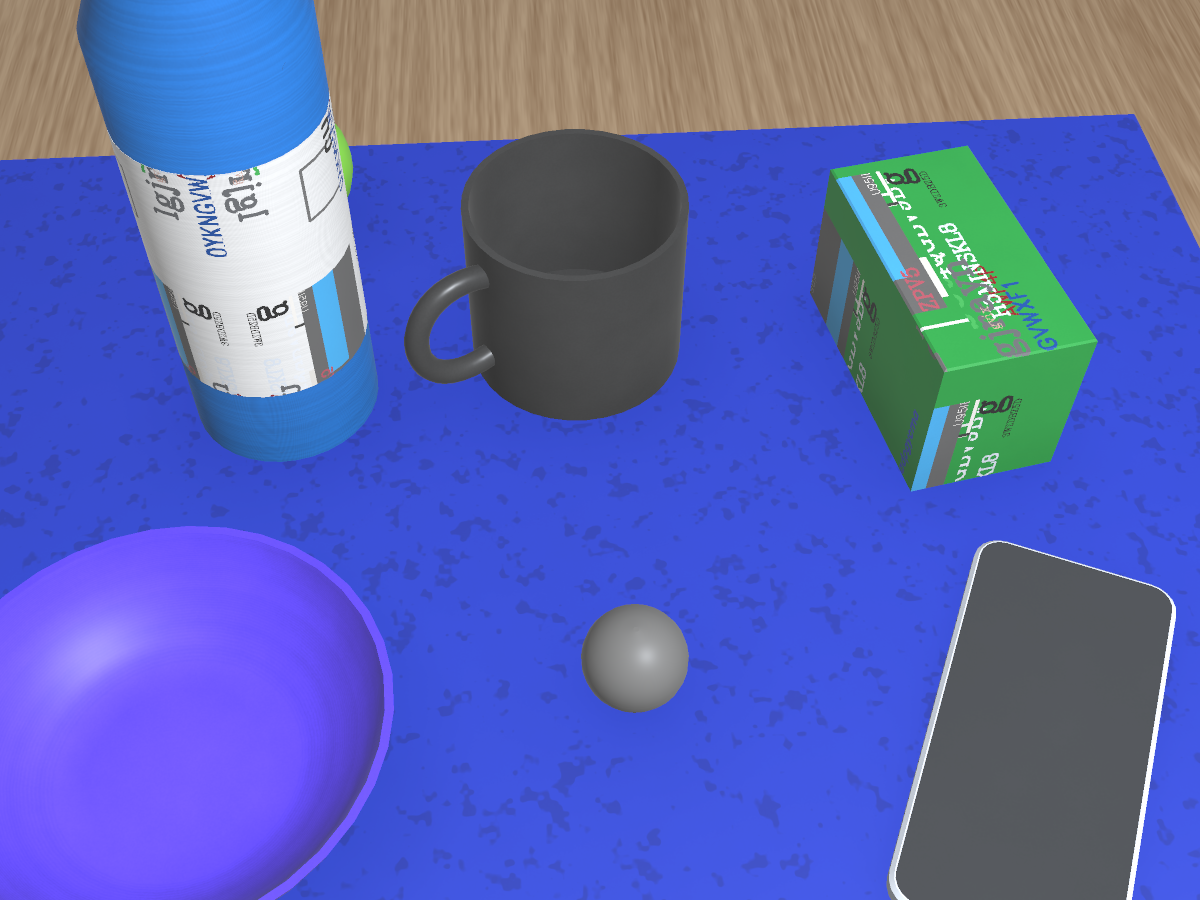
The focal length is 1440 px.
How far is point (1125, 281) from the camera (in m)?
0.659
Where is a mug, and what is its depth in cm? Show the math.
Position in the image: (566, 319)
Edges: (520, 408), (608, 132)
Span in the image = √((608 - 520)² + (408 - 132)²) = 290 px
True span ≈ 12.0 cm
Distance from the camera = focal length · true span / span in the image = 1440 · 12.0 / 290 = 59.6 cm
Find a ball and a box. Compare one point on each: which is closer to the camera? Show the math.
Ball: at (634, 658), depth ≈ 49.1 cm
Box: at (947, 317), depth ≈ 54.2 cm
Comparison: 49.1 < 54.2
Closer: ball
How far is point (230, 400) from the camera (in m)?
0.563
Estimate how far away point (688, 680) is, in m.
0.526
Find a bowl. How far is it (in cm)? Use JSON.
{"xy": [184, 719], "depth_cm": 51.1}
